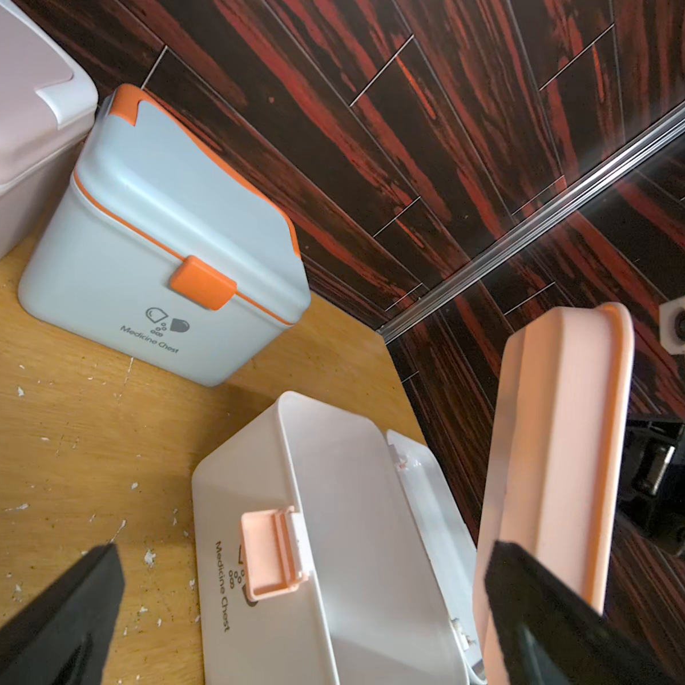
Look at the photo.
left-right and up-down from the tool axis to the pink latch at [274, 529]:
Left 1cm, down 12cm
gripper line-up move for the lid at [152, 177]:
Left 10cm, up 7cm
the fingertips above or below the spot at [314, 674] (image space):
Above
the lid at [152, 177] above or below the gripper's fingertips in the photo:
Above
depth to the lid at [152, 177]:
27cm
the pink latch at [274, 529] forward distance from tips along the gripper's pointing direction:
11cm
